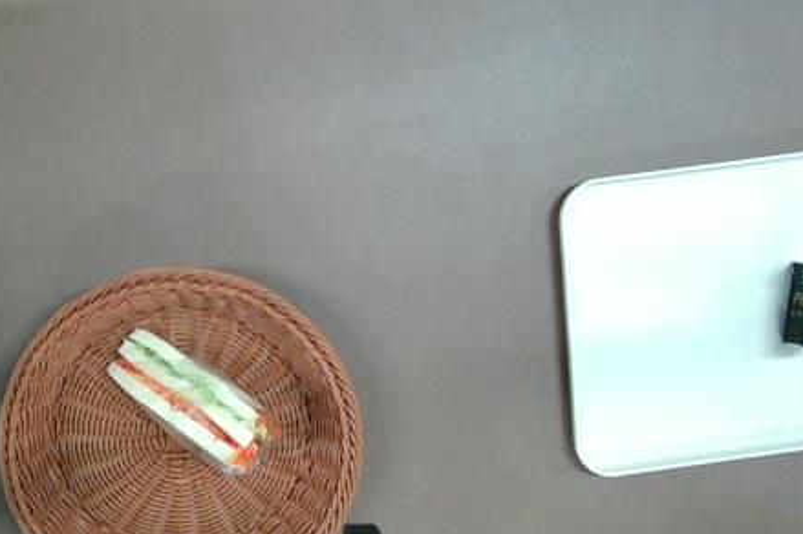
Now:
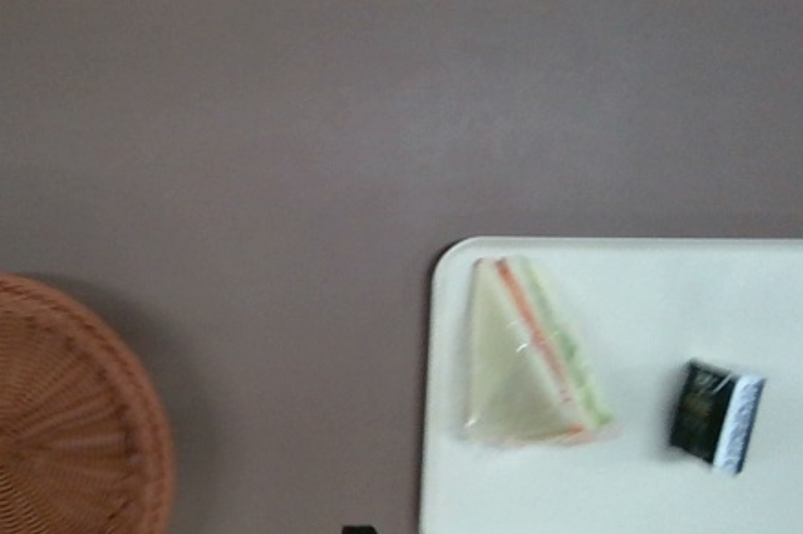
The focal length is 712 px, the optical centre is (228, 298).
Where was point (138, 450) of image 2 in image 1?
[319, 413]
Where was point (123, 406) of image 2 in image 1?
[300, 376]
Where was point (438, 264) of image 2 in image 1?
[562, 207]
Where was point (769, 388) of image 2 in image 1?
out of view
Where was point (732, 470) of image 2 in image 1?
out of view
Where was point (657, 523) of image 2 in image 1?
[784, 414]
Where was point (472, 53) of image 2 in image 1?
[568, 16]
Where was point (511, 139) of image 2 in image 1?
[611, 88]
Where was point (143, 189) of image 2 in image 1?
[290, 176]
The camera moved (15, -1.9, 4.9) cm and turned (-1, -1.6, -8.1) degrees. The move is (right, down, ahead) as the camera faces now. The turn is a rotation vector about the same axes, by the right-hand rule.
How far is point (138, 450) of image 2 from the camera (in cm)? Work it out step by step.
Match in image 1: (319, 413)
Lens distortion: small
Corrected for the turn = (319, 413) rotated by (1, 1.6, 8.1) degrees = (323, 414)
Parallax in x = 323 - 138 = 185 px
Pixels from centre = 323 - 228 = 95 px
Depth = (focal length * move right - pixels from centre * move ahead) / parallax = (712 * 15 - 95 * 4.9) / 185 = (10680 - 465.5) / 185 = 10214.5 / 185 = 55.2 cm
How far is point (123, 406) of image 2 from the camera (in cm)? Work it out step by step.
Match in image 1: (300, 376)
Lens distortion: small
Corrected for the turn = (300, 376) rotated by (1, 1.6, 8.1) degrees = (309, 374)
Parallax in x = 309 - 123 = 186 px
Pixels from centre = 309 - 228 = 81 px
Depth = (focal length * move right - pixels from centre * move ahead) / parallax = (712 * 15 - 81 * 4.9) / 186 = (10680 - 396.9) / 186 = 10283.1 / 186 = 55.3 cm
